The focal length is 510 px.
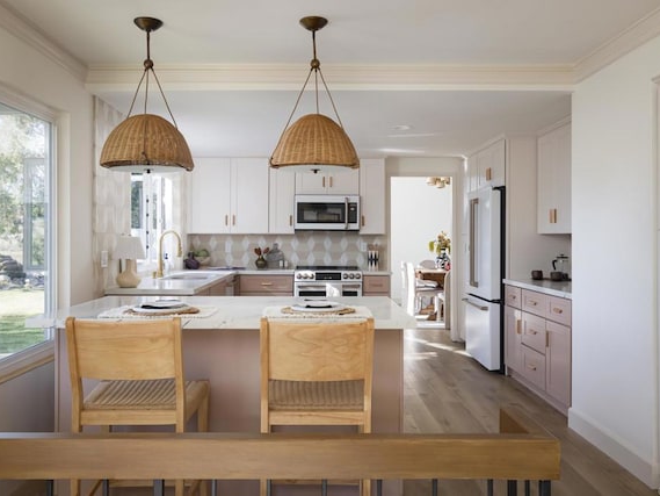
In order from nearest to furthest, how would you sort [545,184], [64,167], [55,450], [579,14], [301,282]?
[55,450]
[579,14]
[64,167]
[545,184]
[301,282]

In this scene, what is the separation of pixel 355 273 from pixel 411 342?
1.26m

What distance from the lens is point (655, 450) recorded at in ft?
8.56

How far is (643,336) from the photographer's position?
270cm

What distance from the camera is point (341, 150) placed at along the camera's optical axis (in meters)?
2.36

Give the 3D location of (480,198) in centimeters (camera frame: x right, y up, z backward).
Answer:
(152, 50, -519)

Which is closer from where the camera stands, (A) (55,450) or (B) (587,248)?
(A) (55,450)

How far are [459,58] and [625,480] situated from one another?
2557 millimetres

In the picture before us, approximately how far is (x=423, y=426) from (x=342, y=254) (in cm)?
314

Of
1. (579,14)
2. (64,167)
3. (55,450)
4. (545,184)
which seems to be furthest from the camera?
(545,184)

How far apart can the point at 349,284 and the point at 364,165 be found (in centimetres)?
142

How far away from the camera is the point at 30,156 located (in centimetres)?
280

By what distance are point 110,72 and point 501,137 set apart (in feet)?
11.3

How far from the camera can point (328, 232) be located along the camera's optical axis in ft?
20.7

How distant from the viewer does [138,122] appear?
2370mm

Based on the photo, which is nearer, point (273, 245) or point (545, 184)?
point (545, 184)

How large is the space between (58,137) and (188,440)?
9.29 ft

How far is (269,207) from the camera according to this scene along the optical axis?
19.8 feet

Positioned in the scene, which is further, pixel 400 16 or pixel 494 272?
pixel 494 272

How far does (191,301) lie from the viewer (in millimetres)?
2877

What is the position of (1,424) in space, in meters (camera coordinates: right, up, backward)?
(-1.58, -0.85, -2.45)

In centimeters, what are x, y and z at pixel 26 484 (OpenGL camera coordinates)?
(-154, -120, -257)

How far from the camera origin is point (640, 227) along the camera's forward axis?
9.00ft
